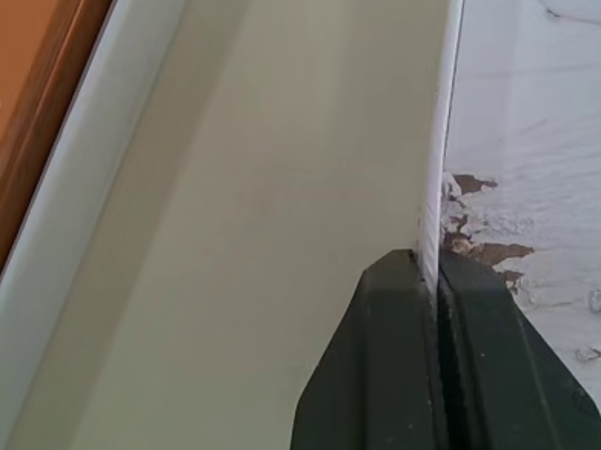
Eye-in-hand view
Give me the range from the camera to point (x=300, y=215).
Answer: around 0.113 meters
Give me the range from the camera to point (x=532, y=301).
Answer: around 0.103 meters
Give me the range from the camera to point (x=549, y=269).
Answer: around 0.104 meters
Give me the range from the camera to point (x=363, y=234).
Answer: around 0.109 meters
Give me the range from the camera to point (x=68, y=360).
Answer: around 0.109 meters
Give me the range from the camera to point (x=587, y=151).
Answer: around 0.105 meters
